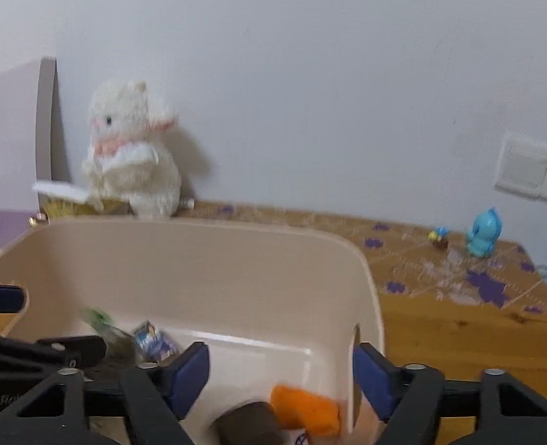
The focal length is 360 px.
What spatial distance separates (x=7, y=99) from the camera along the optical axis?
1.812 ft

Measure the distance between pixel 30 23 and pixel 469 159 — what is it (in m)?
0.85

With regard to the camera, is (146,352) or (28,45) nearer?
(146,352)

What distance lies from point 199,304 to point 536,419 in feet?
0.97

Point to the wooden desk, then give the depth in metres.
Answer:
(459, 338), 0.330 metres

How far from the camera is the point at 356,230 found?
540 millimetres

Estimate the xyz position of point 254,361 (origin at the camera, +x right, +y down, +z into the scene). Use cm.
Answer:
(-1.7, 12.2, 30.4)

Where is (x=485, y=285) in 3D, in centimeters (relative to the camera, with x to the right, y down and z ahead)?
(27.7, 7.6, 41.3)

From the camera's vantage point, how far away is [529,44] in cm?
39.5

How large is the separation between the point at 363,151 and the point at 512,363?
363mm

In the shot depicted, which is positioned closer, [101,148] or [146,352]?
[146,352]

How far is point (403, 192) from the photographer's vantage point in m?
0.55

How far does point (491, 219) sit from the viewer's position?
453mm

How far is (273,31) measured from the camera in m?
0.48

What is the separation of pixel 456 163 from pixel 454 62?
0.16 m

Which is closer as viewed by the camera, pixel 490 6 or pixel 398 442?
pixel 398 442

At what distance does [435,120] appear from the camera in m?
0.49

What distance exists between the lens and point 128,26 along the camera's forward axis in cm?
51.3

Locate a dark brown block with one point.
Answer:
(251, 426)
